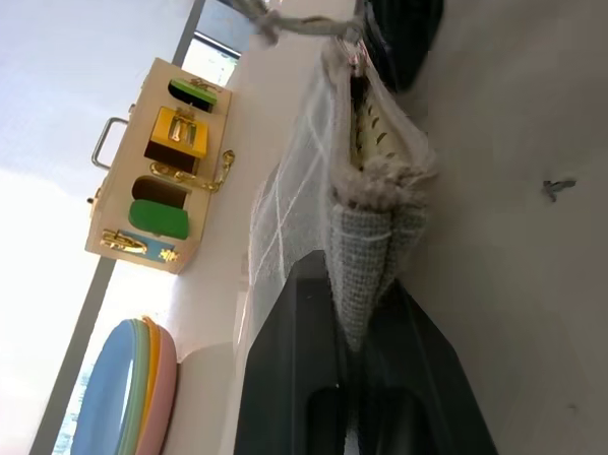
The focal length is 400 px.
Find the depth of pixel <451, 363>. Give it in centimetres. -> The camera is 6.0 cm from pixel <451, 363>.
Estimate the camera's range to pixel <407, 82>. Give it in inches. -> About 6.2 in.
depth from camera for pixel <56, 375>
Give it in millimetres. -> Depth: 663 mm.
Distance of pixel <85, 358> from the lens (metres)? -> Around 0.679 m.
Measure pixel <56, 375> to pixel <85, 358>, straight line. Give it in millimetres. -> About 52 mm apart.
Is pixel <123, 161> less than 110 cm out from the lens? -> Yes
